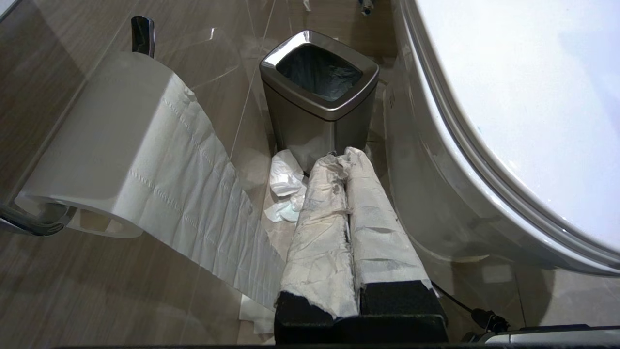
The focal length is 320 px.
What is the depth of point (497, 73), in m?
0.401
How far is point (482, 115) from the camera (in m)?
0.369
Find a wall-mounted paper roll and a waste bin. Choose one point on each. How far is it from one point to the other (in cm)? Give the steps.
Wall-mounted paper roll: at (134, 166), depth ~ 16.7 cm
Waste bin: at (319, 76), depth ~ 74.7 cm
Offset in the image plane ~ 25.8 cm
Depth offset = 74.7 - 16.7 = 58.0 cm
Total distance = sqrt(offset in the image plane**2 + depth offset**2) = sqrt(25.8**2 + 58.0**2) = 63.5 cm
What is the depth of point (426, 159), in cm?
48.9
